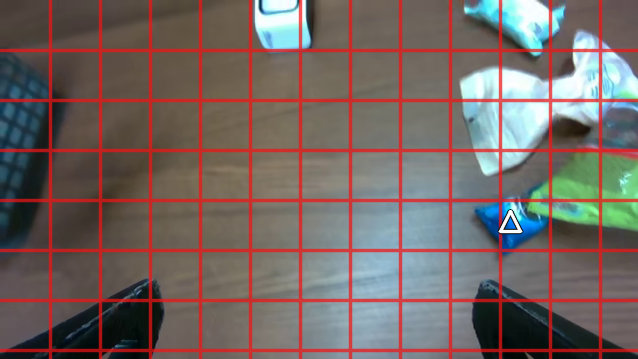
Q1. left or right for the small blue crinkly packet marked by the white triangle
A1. right

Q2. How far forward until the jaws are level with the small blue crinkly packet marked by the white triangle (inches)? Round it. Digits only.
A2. 9

